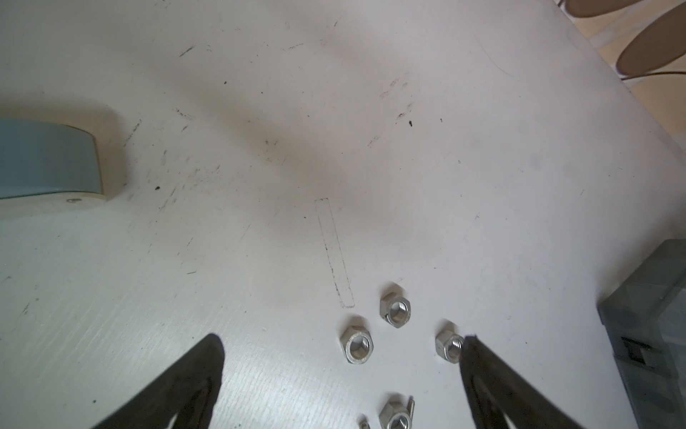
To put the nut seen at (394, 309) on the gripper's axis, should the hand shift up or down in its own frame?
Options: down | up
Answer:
down
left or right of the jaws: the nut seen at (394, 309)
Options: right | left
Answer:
right
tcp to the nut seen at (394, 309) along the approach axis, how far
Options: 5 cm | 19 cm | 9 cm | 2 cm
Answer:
9 cm
